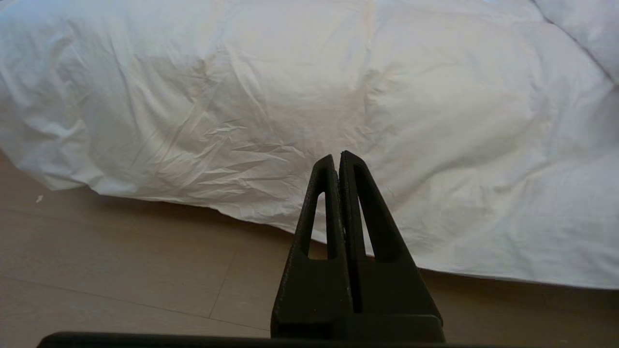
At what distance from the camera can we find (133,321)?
78.2 centimetres

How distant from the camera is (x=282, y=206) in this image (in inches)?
28.86

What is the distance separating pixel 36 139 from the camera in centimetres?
74.0

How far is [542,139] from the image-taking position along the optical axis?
0.559m

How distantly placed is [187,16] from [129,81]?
179 mm

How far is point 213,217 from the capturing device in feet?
3.347

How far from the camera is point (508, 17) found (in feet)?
2.440

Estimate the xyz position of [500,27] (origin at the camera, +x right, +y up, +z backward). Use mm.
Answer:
(405, 323, -670)

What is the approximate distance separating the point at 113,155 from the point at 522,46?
2.916 feet

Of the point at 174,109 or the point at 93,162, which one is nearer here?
the point at 174,109

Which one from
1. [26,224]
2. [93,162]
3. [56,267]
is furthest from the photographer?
[26,224]

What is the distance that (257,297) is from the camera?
84.2 cm

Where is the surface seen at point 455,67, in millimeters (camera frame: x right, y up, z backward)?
(268, 206, -583)

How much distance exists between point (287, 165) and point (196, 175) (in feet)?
0.696

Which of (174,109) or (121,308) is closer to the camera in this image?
(174,109)

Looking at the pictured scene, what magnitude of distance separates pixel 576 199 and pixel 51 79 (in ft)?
3.513

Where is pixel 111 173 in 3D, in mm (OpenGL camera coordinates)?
(-465, 14, -744)

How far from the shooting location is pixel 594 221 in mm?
560

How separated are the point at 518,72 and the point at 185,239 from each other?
0.925m

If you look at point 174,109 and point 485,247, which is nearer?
point 485,247

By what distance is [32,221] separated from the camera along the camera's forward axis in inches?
38.57

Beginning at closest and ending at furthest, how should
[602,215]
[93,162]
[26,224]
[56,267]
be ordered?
[602,215] < [93,162] < [56,267] < [26,224]

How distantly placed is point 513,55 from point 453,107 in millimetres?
169
